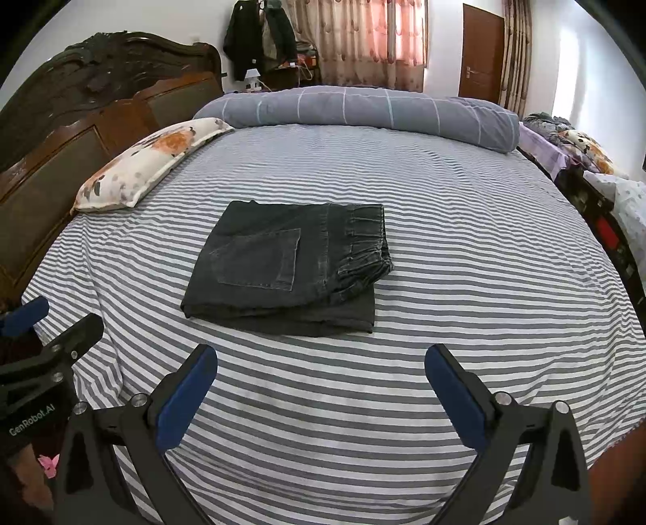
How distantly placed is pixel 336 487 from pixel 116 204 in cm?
74.4

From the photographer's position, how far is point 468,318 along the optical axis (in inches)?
11.10

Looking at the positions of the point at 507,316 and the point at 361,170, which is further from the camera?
the point at 361,170

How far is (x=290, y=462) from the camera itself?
186mm

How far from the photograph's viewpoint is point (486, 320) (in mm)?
278

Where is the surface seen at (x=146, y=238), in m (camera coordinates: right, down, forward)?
(-0.363, -0.072, 0.420)

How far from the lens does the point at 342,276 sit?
0.304 m

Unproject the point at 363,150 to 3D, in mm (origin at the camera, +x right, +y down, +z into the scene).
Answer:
(123, -355, 653)

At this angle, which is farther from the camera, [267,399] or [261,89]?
[261,89]

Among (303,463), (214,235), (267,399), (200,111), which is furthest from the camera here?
(200,111)

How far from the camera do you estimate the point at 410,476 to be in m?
0.167

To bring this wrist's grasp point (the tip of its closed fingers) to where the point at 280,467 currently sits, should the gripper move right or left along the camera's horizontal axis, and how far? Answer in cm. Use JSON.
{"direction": "left", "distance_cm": 4.0}

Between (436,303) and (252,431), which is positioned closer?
(252,431)

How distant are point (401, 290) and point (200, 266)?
0.292 metres

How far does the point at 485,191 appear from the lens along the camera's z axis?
51.8cm

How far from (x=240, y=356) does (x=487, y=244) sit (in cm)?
43.8

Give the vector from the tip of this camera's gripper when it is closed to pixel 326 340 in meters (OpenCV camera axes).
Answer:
(0.004, 0.039, 0.145)

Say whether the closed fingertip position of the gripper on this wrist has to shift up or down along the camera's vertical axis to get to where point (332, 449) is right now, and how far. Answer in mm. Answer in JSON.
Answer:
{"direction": "down", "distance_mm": 131}

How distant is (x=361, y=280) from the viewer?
302mm

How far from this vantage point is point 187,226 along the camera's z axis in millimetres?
434

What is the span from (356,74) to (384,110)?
2432 mm

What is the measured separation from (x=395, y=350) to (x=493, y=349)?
0.439 feet

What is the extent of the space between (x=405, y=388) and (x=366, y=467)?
0.093 metres

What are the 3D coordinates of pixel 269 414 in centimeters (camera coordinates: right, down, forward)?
(-5.3, 14.4, 22.1)

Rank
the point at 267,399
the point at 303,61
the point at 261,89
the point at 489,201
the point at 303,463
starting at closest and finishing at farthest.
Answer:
the point at 303,463 < the point at 267,399 < the point at 489,201 < the point at 261,89 < the point at 303,61

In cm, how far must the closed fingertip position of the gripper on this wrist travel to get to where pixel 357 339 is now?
15.5

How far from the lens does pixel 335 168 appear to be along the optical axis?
569mm
